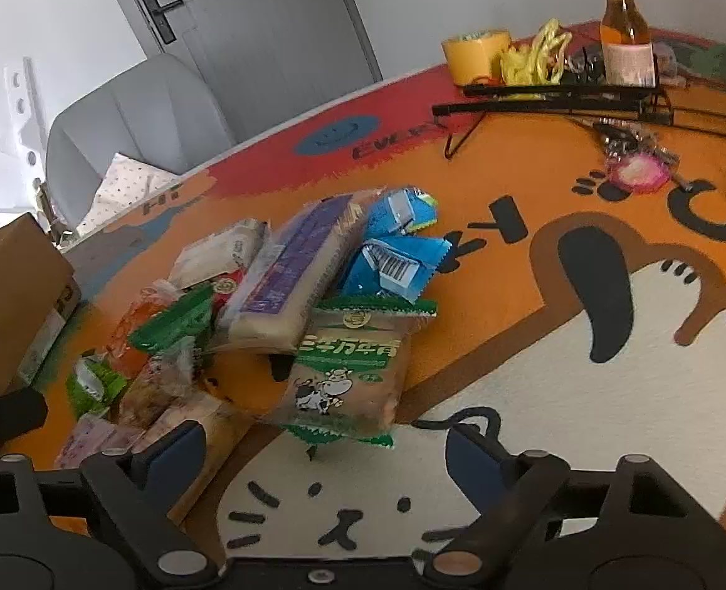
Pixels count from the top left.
Input: What distance is the spot at (131, 422) from the camera at? No need to be exact.
Output: 212 mm or so.
Input: How far is the spot at (174, 42) to the spot at (179, 394)? No need to be exact.
Output: They're about 1858 mm apart.
Input: i need the depth for the spot at (103, 387)
No need to be exact.
Output: 237 mm or so.
